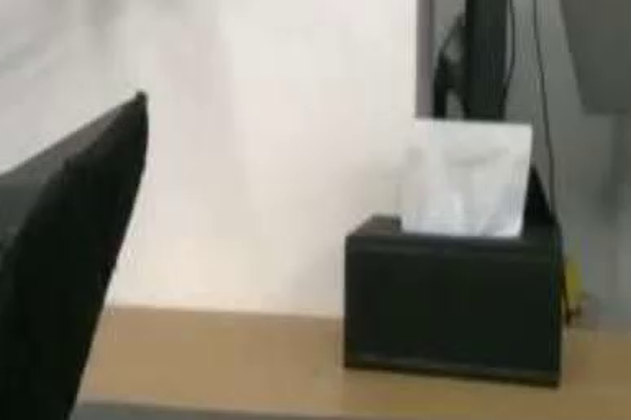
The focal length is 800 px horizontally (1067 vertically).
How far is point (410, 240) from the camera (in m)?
0.735
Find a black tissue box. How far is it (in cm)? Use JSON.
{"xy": [438, 305], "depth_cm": 72.7}
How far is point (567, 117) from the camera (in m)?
3.203
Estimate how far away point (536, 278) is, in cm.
71.0
